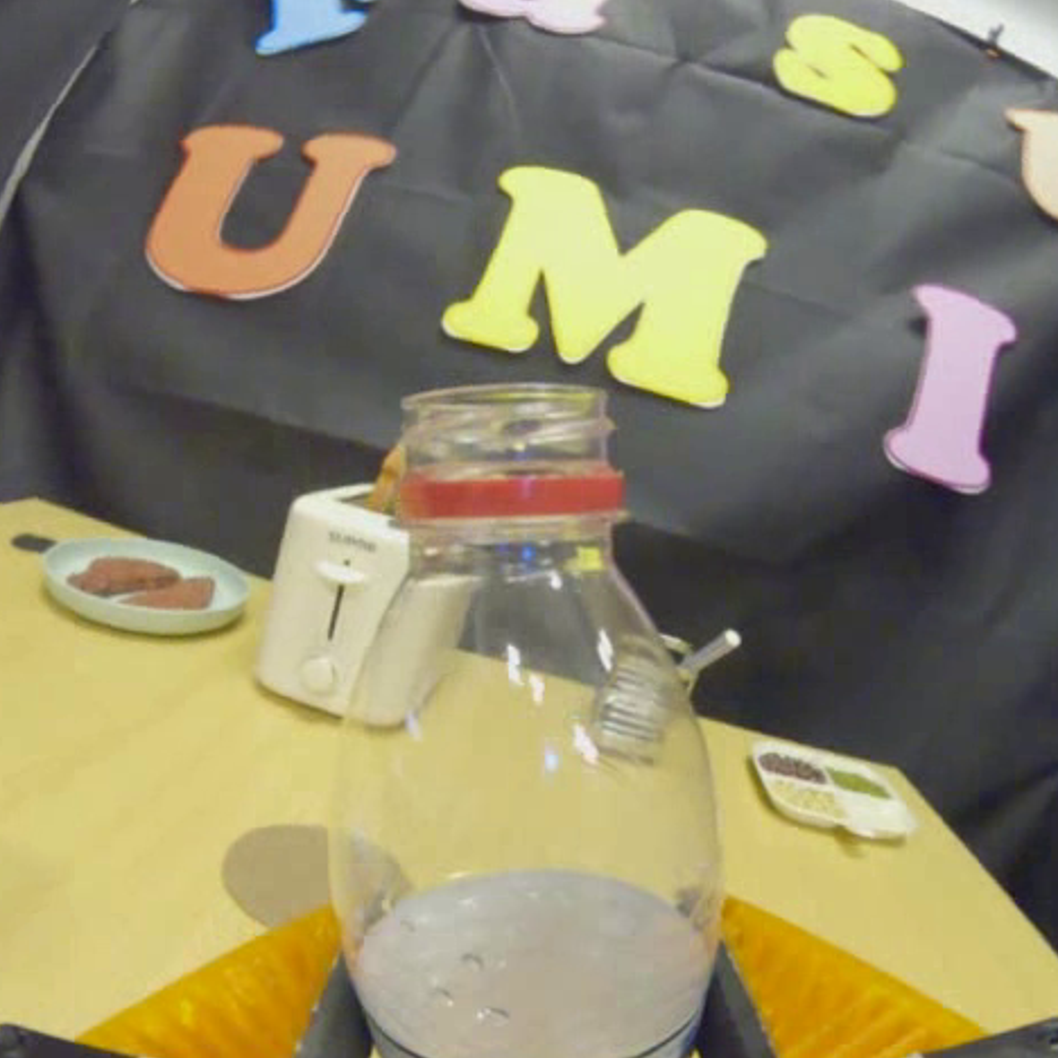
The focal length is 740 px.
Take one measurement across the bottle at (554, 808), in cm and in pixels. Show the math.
Actual size ≈ 5.4 cm
Edge pixels: (335, 808), (713, 808)
Size in the image = 713 − 335 = 378 px
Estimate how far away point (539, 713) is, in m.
0.09
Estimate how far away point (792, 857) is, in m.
0.50
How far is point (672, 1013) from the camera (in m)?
0.10
